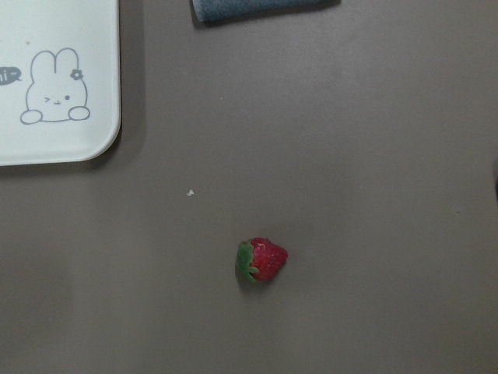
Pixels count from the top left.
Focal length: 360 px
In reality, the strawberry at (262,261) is 1.3 inches wide.
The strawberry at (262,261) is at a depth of 9.8 inches.
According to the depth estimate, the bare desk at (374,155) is 11.0 inches from the camera.
